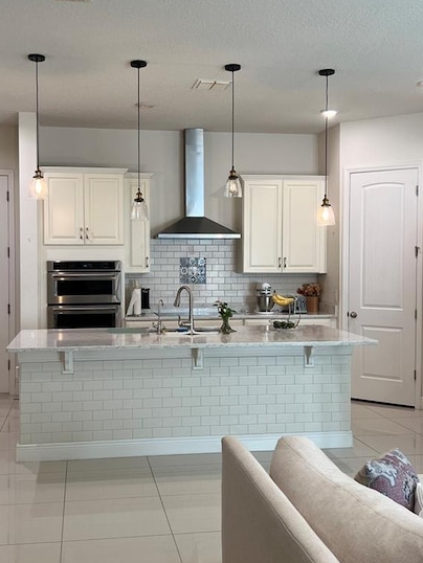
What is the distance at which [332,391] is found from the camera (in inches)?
202

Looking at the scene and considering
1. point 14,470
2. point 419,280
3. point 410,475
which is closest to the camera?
point 410,475

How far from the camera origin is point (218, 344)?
4.61 m

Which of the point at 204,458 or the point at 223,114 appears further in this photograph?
the point at 223,114

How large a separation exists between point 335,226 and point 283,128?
1.24m

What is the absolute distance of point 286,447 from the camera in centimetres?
229

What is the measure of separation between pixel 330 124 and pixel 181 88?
2207mm

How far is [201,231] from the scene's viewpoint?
6815mm

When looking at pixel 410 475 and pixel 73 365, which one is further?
pixel 73 365

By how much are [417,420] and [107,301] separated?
10.5 ft

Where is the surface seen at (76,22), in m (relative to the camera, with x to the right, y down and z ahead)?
(-0.80, -1.54, 3.71)

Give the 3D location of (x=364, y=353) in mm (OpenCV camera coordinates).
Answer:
(1587, 742, 6598)

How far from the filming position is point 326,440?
510 centimetres

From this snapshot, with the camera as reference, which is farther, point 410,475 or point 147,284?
point 147,284

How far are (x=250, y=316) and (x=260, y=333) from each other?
1576 millimetres

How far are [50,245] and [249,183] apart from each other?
225cm

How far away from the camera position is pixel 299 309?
281 inches

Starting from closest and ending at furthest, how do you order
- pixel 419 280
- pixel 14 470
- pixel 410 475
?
pixel 410 475, pixel 14 470, pixel 419 280

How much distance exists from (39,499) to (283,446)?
2210mm

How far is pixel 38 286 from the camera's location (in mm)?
6242

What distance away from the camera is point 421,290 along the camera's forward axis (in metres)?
6.25

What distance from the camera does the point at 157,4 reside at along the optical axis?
3.47m

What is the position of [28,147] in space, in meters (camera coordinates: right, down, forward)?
(-1.79, -1.32, 6.09)
